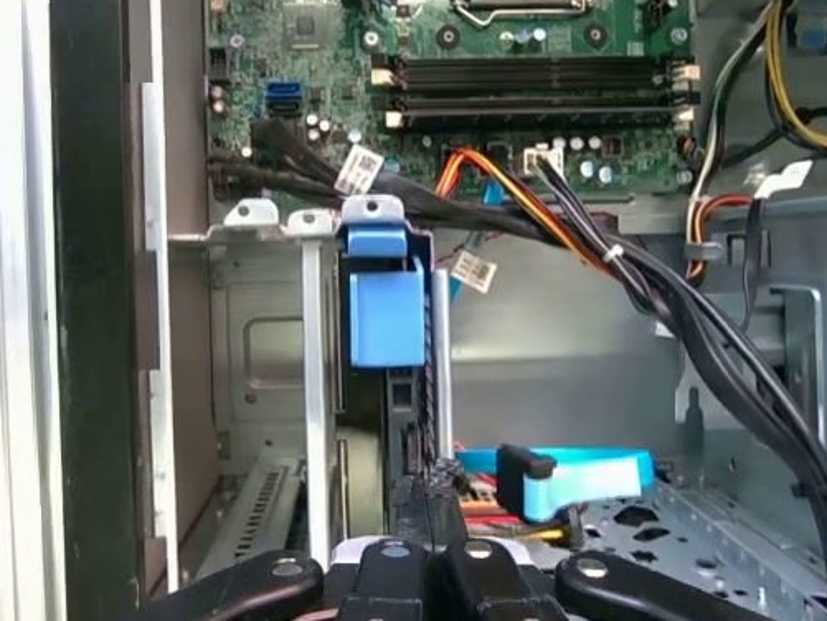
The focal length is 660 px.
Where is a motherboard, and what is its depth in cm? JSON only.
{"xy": [415, 2], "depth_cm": 32.6}
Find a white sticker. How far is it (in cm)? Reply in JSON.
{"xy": [357, 175], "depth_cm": 25.6}
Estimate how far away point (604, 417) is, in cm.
34.6
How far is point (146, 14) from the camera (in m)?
0.17
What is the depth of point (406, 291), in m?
0.18
